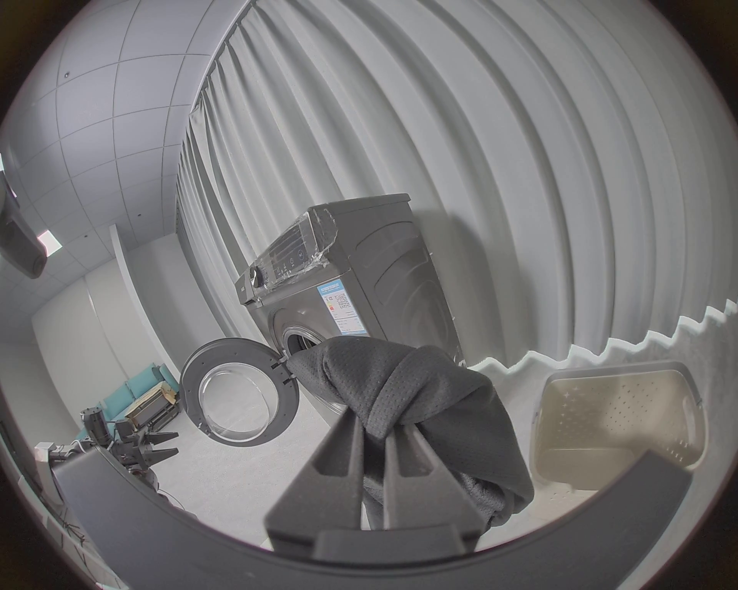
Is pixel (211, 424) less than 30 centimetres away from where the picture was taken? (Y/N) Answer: N
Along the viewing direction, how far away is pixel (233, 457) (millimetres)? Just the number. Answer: 872
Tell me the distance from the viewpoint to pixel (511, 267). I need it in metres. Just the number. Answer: 0.667
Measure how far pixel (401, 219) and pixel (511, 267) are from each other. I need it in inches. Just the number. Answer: 19.2
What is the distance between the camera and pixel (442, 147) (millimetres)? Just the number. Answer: 562
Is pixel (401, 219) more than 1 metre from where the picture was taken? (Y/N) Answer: N
